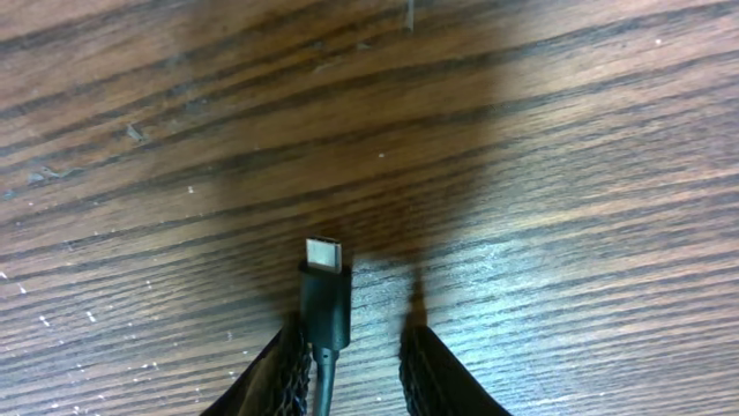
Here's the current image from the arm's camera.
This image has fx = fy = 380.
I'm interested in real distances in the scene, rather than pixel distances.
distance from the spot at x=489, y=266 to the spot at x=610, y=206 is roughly 2.9 cm
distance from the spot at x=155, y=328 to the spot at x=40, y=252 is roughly 3.2 cm
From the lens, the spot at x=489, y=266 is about 8.7 cm away.
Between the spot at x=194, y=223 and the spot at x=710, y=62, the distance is 10.7 cm.
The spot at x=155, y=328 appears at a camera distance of 9.7 cm.
